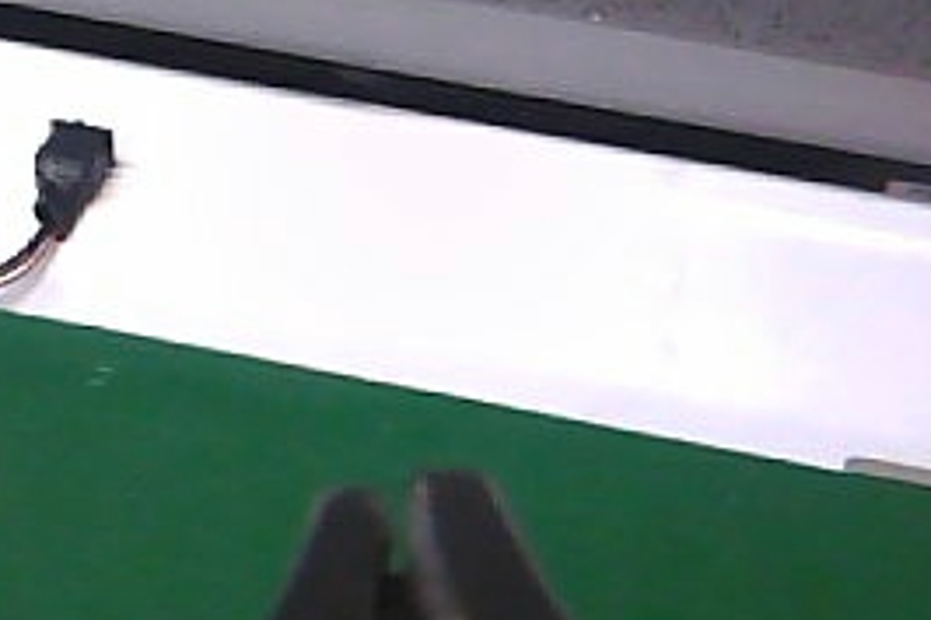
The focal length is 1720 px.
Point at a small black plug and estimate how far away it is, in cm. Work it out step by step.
Position in the image: (75, 155)
Edges: (41, 226), (90, 129)
Size in the image = sqrt((90 - 41)**2 + (226 - 129)**2) = 109 px
Real size ~ 3.5 cm
Depth = focal length * real size / size in the image = 1720 * 3.5 / 109 = 55.2 cm
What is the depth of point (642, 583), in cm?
35.9
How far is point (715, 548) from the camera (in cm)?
36.6
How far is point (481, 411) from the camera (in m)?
0.389
